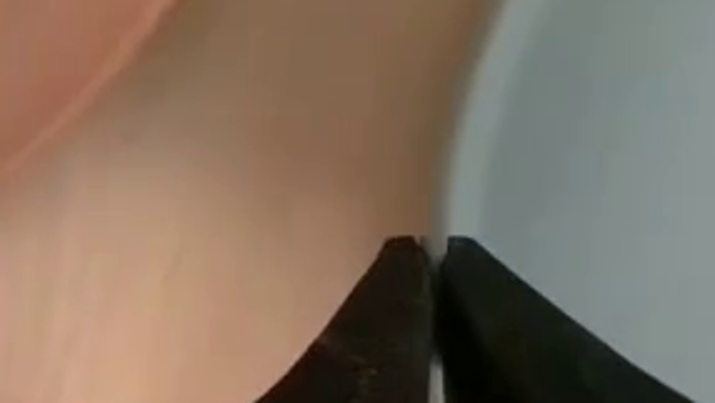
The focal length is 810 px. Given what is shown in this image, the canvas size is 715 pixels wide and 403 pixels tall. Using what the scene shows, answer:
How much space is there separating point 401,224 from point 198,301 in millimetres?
35

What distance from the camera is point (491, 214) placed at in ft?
0.424

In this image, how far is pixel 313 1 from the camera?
0.117 meters

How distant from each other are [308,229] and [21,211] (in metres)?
0.043

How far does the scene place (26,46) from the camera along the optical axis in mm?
112

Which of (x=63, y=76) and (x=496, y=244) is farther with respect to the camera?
(x=496, y=244)

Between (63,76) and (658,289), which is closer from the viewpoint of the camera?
(63,76)

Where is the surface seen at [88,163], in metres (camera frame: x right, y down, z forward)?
(-0.040, -0.006, 0.120)

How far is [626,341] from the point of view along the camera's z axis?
0.142 metres

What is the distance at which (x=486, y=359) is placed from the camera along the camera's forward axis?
82 millimetres

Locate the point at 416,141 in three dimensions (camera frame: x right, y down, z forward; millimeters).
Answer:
(9, -10, 128)

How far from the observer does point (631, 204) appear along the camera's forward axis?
13.4 centimetres

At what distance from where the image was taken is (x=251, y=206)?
127 mm

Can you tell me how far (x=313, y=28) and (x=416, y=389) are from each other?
0.217ft

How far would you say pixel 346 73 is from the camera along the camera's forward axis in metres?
0.122

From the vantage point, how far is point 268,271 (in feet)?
0.433

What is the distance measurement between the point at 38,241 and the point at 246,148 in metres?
0.034

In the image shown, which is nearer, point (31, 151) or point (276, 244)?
point (31, 151)

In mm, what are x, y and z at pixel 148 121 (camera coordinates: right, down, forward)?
(-31, -12, 120)

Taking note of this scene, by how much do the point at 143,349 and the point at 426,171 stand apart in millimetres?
54

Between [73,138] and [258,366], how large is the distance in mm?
48
